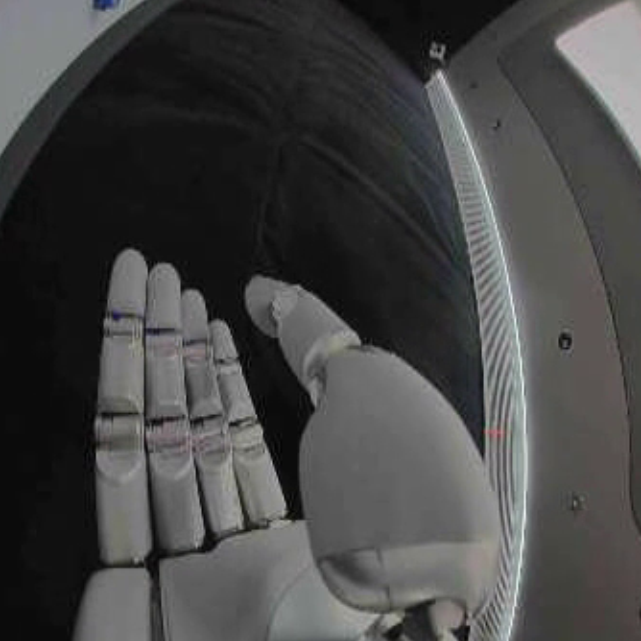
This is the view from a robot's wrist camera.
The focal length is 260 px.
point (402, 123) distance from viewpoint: 1325 millimeters
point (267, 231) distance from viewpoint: 660 millimeters
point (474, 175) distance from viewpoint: 1467 millimeters
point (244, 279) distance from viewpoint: 592 millimeters
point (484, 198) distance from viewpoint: 1397 millimeters
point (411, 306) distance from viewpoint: 913 millimeters
